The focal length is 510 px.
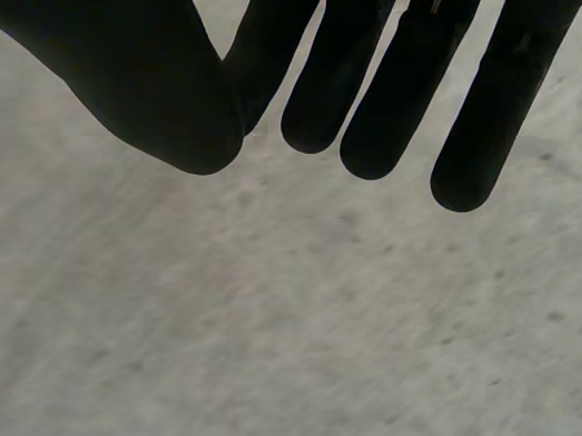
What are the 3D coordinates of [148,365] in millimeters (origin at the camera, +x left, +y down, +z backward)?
(134, 138, -488)

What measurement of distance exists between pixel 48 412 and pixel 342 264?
1.018ft

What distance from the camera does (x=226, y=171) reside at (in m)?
0.513

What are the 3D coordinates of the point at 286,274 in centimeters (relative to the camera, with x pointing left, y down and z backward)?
(0.4, 5.3, -48.5)

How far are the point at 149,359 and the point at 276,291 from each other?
5.33 inches

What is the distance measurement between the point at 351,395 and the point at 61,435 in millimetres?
272

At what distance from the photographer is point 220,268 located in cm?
49.6

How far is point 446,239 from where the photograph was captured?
46.5cm

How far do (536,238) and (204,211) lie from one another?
12.26 inches

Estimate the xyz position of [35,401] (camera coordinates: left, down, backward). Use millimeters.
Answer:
(243, 175, -497)

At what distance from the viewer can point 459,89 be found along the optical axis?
0.492m

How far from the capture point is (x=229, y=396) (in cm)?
47.1

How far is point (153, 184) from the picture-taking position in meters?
0.524

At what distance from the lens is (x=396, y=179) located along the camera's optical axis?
1.591ft

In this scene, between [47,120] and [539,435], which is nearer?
[539,435]

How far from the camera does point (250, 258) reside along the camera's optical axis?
49.3cm

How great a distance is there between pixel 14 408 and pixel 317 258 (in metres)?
0.323

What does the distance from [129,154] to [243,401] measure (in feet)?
0.891

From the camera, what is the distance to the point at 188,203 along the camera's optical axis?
1.687 feet
